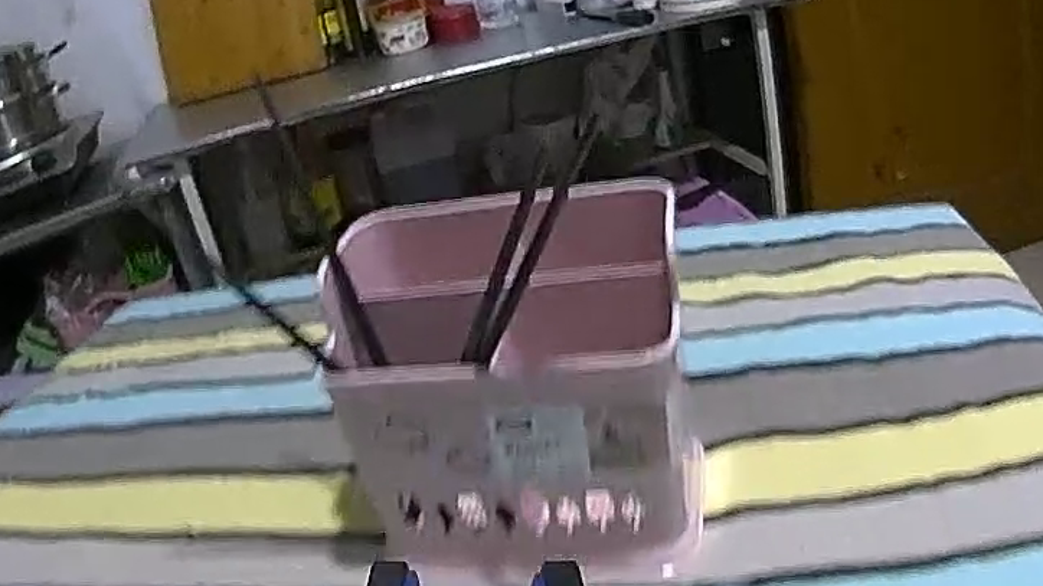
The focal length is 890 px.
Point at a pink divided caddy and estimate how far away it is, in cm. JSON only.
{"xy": [517, 383], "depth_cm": 33.0}
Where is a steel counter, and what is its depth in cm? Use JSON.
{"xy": [474, 66], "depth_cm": 131.7}
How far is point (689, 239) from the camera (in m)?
0.67
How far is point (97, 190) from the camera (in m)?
1.30
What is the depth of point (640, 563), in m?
0.37
